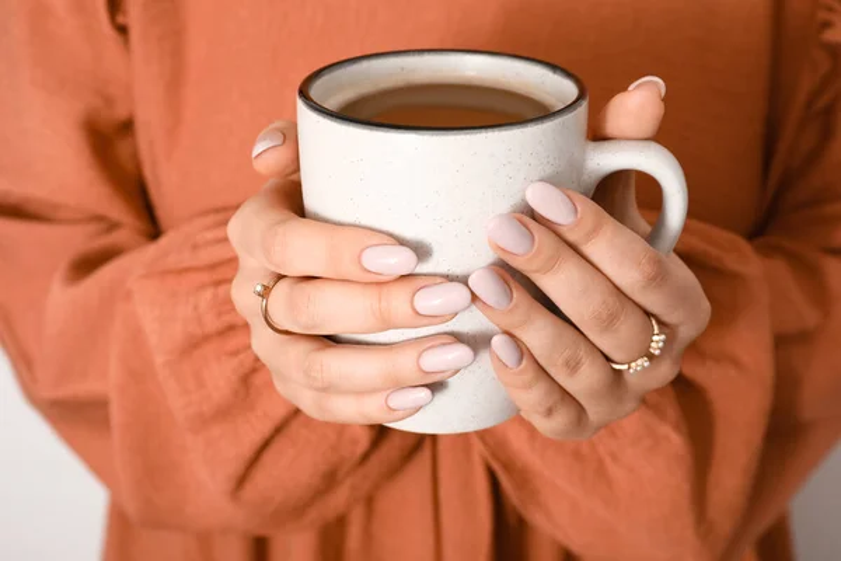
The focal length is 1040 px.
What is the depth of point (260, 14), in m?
0.450
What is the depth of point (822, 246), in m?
0.442
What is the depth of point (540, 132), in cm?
29.4
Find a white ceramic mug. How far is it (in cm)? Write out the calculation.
Pixel: (457, 185)
Edge pixels: (365, 56), (516, 410)
Size in the image = sqrt((516 - 365)^2 + (410 - 56)^2) = 385 px
Real size ≈ 11.4 cm
Depth = focal length * real size / size in the image = 1040 * 11.4 / 385 = 30.8 cm
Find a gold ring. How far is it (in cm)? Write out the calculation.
Pixel: (648, 355)
Edge pixels: (628, 372), (660, 333)
Size in the image = sqrt((660 - 628)^2 + (372 - 333)^2) = 50 px
Real size ≈ 1.7 cm
Depth = focal length * real size / size in the image = 1040 * 1.7 / 50 = 35.4 cm
